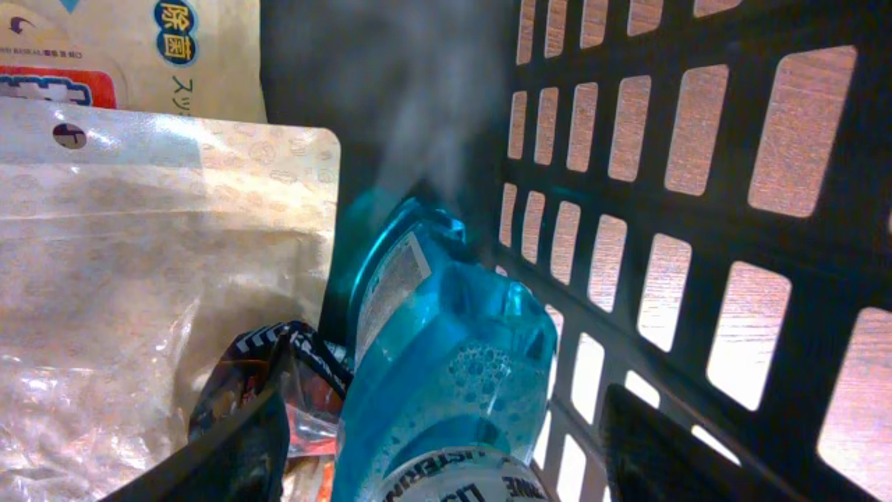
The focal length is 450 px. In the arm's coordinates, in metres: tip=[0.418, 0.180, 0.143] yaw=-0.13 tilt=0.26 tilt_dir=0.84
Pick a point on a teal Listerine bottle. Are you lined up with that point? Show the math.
Teal Listerine bottle: at (450, 336)
Spot straight below the gripper: (441, 409)
Gap right in the image ≈ 0.002 m
Gap up in the image ≈ 0.014 m
Image right, in the arm's axes = (cos(yaw), sin(yaw)) = (cos(-0.13), sin(-0.13)) = (0.992, -0.130)
Image up, in the arm's axes = (-sin(yaw), cos(yaw)) = (0.130, 0.992)
Move = gap right × image right + gap up × image up = 0.002 × (0.992, -0.130) + 0.014 × (0.130, 0.992) = (0.004, 0.014) m
New position = tip + move = (0.418, 0.180) + (0.004, 0.014) = (0.422, 0.194) m
Length of the move = √(0.004² + 0.014²) = 0.015 m
Lined up (within 0.02 m)? 0.015 < 0.02, so yes
